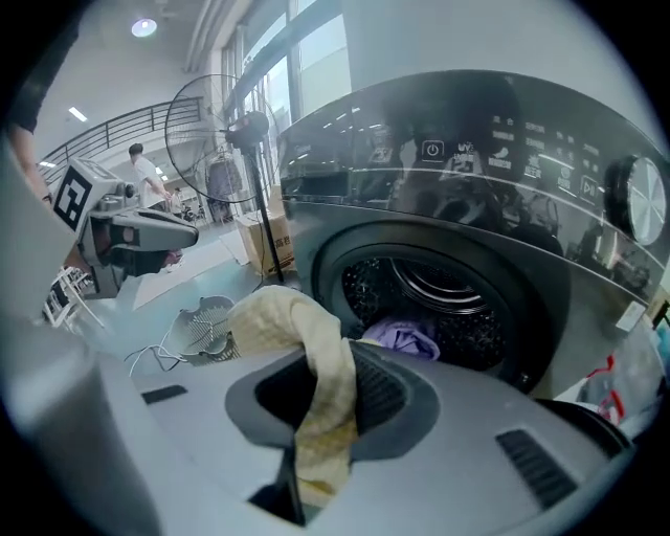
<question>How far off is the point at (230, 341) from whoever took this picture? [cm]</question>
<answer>50.1</answer>
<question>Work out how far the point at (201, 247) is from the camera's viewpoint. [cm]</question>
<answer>208.1</answer>
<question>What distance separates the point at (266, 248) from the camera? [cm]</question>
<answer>117.3</answer>
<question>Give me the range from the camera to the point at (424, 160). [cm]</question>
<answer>11.2</answer>
